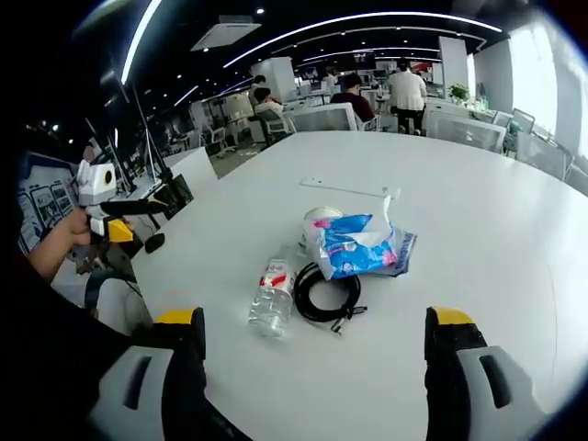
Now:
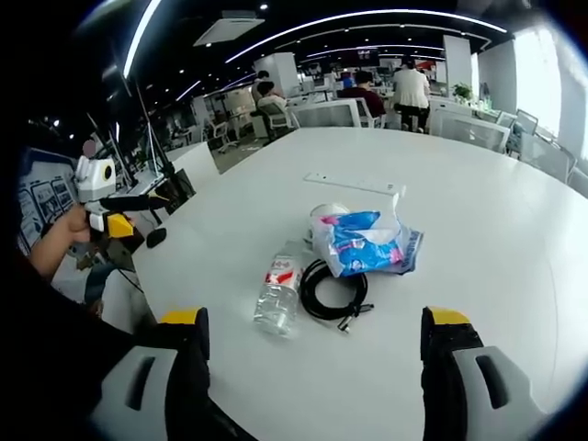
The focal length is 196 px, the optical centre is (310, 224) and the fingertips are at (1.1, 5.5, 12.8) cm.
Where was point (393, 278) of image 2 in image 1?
[387, 280]
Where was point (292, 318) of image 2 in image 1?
[286, 320]
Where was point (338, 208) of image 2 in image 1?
[331, 211]
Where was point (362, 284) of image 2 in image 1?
[355, 286]
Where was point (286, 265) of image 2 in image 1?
[280, 268]
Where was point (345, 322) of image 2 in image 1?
[338, 323]
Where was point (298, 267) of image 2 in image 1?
[291, 271]
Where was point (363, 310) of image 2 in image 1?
[356, 312]
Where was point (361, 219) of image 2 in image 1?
[353, 222]
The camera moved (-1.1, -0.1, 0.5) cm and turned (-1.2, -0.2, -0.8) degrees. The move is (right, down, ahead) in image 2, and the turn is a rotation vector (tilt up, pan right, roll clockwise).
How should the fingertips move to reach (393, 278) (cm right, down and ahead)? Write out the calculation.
Same point in image 1: (387, 280)
Lens distortion: small
Corrected for the turn = (387, 280) rotated by (1.2, 0.2, 0.8) degrees = (387, 277)
Parallax in x = 387 - 393 = -6 px, too small to triangulate
Depth by eye ≈ 30.2 cm
Right of the camera ≈ 14.1 cm
Down from the camera ≈ 9.3 cm
Offset = (right, down, depth) - fingertips = (14.1, 9.3, 30.2) - (1.1, 5.5, 12.8) = (13.0, 3.8, 17.4) cm
Would closing now pinch that exact spot? no
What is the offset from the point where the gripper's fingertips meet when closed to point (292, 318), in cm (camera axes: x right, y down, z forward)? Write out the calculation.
Same point in image 1: (286, 320)
Lens distortion: small
Corrected for the turn = (286, 320) rotated by (1.2, 0.2, 0.8) degrees = (286, 315)
Parallax in x = 286 - 292 = -6 px, too small to triangulate
Depth by eye ≈ 27.4 cm
Right of the camera ≈ -2.7 cm
Down from the camera ≈ 14.4 cm
Offset = (right, down, depth) - fingertips = (-2.7, 14.4, 27.4) - (1.1, 5.5, 12.8) = (-3.8, 8.9, 14.6) cm
Would closing now pinch that exact spot? no
